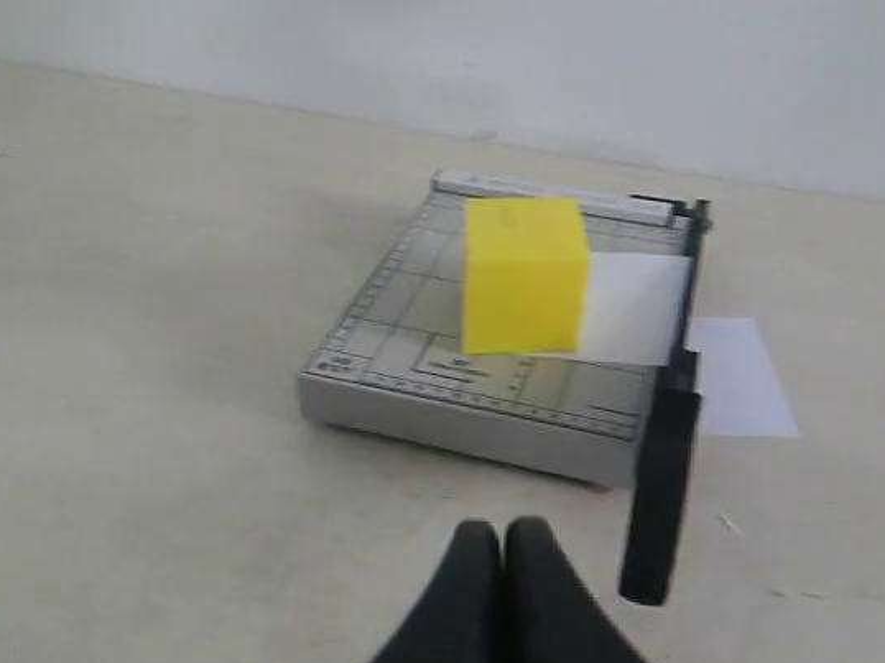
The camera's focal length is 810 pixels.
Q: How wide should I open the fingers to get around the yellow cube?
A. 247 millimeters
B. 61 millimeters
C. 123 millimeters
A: B.
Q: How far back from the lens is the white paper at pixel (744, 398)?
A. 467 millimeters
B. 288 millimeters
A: A.
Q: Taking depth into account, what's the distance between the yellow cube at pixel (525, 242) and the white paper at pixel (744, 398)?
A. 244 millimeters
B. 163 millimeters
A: B.
